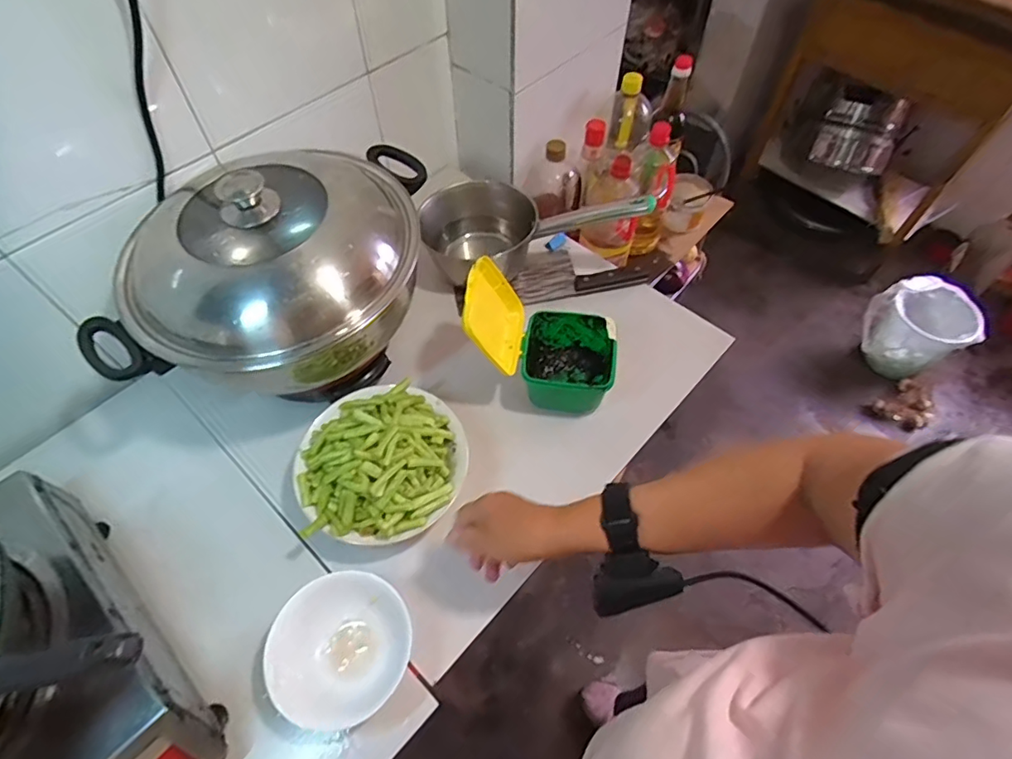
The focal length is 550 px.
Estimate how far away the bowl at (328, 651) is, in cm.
54.8
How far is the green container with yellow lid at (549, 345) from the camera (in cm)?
67.7
